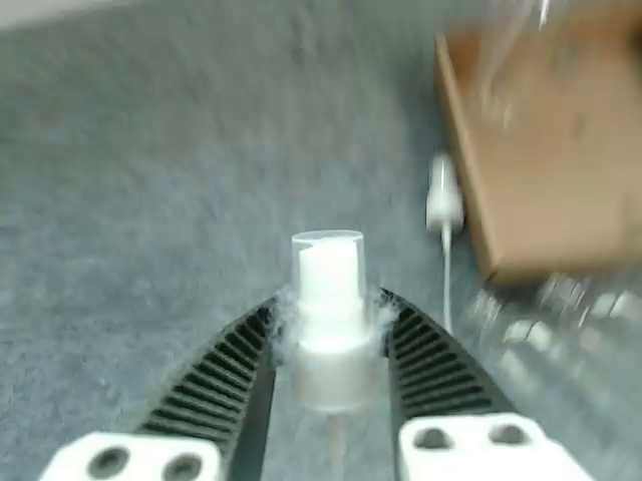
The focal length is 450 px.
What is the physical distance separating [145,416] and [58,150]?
0.339m

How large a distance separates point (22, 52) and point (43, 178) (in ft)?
0.443

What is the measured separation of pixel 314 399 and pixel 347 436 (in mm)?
164

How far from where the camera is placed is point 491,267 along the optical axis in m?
0.251

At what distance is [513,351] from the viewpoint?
0.262 metres

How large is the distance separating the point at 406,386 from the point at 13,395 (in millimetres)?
314

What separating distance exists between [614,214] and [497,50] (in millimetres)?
123

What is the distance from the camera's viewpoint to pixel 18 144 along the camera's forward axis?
0.369 metres

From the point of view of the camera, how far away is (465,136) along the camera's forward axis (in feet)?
0.860

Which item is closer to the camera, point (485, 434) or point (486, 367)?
point (485, 434)

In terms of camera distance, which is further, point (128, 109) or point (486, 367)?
point (128, 109)

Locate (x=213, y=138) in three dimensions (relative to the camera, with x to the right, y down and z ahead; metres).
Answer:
(-0.079, -0.075, 0.337)

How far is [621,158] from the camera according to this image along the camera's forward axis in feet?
0.918

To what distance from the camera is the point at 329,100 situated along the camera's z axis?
32.9 cm

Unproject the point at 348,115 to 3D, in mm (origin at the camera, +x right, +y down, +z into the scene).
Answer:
(20, -88, 323)

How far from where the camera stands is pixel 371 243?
0.294 metres

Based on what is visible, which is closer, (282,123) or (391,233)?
(391,233)

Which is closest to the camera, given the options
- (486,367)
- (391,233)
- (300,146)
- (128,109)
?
(486,367)

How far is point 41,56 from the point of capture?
0.393 metres

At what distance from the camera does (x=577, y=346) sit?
0.845 ft

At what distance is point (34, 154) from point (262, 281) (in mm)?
221

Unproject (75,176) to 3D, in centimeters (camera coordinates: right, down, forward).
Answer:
(-18.7, -4.8, 34.9)

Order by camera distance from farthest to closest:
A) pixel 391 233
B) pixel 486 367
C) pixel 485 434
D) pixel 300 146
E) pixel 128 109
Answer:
pixel 128 109 → pixel 300 146 → pixel 391 233 → pixel 486 367 → pixel 485 434
